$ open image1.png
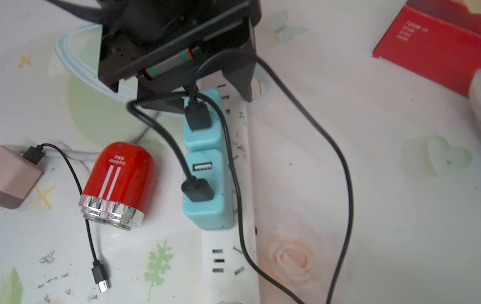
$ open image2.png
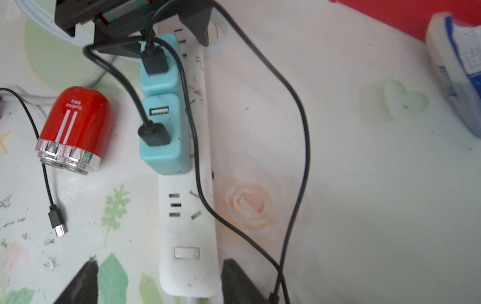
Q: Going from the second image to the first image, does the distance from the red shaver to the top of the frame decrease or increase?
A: increase
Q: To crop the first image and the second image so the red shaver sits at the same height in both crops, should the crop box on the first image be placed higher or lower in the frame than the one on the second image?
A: lower
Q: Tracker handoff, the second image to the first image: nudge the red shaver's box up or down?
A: down
